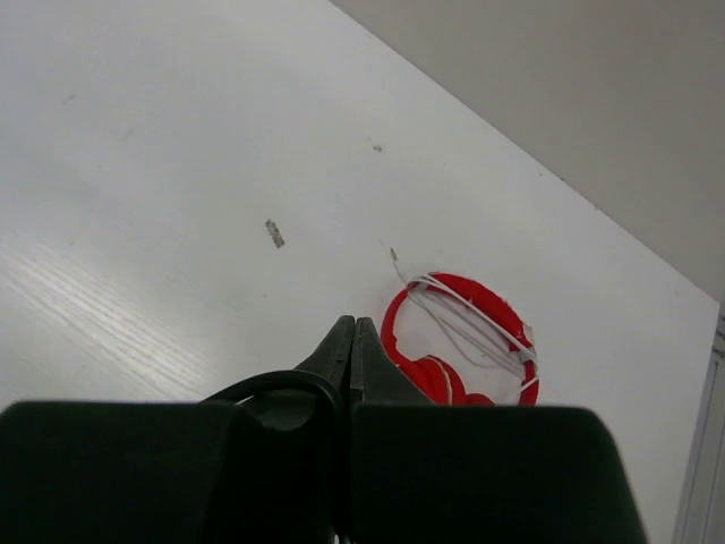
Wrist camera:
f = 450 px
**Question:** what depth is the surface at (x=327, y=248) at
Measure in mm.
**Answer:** 469 millimetres.

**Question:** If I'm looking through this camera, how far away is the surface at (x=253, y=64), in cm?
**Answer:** 51.0 centimetres.

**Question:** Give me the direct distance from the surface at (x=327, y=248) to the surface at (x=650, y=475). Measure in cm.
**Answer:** 45.5 centimetres.

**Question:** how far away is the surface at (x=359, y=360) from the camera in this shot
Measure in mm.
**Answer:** 101 millimetres.

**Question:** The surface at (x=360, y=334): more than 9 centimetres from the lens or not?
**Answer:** Yes.

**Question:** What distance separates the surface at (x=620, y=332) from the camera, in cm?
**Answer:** 56.0 centimetres.

